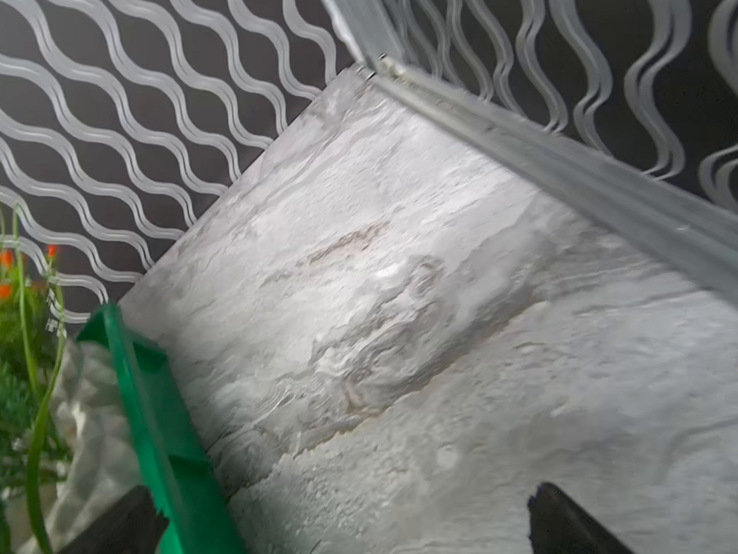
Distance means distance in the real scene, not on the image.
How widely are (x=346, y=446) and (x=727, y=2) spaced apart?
23.5cm

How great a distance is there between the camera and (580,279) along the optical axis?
7.64 inches

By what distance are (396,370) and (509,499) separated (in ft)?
0.268

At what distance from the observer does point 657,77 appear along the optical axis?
18.7cm

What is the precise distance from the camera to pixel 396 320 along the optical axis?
0.236m

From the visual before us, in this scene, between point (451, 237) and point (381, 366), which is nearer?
point (381, 366)

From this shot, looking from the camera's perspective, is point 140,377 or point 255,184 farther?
point 255,184

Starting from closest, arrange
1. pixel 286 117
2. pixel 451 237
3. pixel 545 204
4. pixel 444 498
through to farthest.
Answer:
pixel 444 498 < pixel 545 204 < pixel 451 237 < pixel 286 117

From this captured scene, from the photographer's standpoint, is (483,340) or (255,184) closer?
(483,340)

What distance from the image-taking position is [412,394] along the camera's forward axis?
0.207 metres

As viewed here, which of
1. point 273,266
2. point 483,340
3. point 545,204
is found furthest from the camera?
point 273,266

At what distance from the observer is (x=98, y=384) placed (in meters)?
0.262

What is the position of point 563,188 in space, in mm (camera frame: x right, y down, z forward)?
(110, -46, 225)

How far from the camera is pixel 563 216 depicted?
21.5 centimetres

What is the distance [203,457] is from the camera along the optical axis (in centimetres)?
24.3

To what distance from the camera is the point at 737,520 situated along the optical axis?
0.424ft

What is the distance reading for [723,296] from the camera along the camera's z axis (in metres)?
0.162

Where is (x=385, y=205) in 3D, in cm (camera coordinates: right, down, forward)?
(1.1, -5.0, 29.3)

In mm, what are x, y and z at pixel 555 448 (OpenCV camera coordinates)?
(79, 68, 164)

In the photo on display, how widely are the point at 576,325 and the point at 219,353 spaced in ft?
0.850

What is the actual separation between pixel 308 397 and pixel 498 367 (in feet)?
0.388

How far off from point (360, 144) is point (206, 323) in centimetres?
20.7

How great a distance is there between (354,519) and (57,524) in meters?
0.150
